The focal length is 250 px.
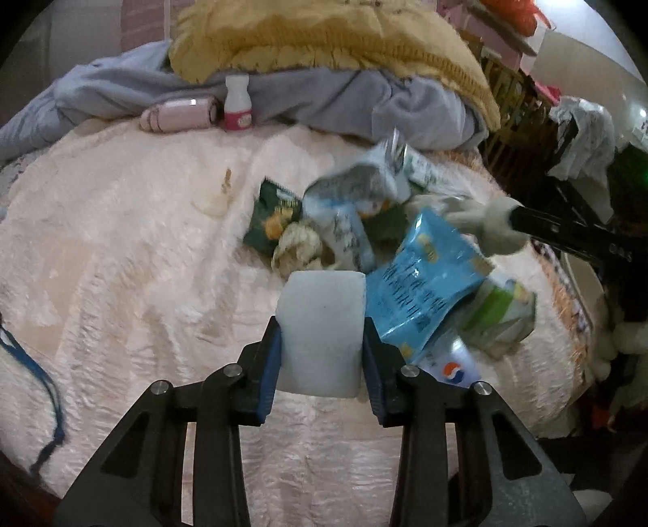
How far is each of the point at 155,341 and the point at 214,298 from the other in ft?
0.192

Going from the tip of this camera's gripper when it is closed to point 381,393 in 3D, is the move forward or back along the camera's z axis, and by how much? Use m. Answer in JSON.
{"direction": "back", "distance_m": 0.057}

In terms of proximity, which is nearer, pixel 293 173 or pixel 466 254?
pixel 466 254

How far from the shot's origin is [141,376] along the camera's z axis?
0.132 meters

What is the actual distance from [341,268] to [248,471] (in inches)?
6.84

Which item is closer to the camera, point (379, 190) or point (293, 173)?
point (379, 190)

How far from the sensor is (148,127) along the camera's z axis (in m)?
0.344

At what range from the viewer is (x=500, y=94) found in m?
0.687

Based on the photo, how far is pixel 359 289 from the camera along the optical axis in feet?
0.392

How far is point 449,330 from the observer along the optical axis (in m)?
0.173

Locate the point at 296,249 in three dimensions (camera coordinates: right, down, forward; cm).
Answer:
(-1.9, -1.2, 19.9)

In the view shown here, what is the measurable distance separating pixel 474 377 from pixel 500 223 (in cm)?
11.6

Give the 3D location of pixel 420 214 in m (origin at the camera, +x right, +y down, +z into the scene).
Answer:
(0.081, -0.040, 0.187)

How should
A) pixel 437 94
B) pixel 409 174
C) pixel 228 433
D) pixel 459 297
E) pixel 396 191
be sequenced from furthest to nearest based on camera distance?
pixel 437 94 → pixel 409 174 → pixel 396 191 → pixel 459 297 → pixel 228 433

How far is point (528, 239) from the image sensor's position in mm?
136

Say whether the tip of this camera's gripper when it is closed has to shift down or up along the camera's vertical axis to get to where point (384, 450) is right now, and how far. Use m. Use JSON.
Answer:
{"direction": "down", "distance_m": 0.088}

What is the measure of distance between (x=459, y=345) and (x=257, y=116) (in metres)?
0.453

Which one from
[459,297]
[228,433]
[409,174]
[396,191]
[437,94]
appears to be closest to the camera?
[228,433]

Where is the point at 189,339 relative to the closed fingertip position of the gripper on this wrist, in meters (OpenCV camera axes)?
(-0.088, 0.016, 0.016)

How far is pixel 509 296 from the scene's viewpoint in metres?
0.168

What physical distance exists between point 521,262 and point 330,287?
31.6 cm

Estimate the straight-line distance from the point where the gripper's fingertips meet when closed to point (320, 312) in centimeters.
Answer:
2.4

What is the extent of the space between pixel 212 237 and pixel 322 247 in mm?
111

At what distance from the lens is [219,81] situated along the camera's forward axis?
0.326m

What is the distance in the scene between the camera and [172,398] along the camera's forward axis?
6.2 centimetres

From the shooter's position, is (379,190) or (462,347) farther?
(379,190)

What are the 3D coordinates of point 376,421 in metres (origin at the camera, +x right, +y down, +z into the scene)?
(0.038, 0.106, 0.143)
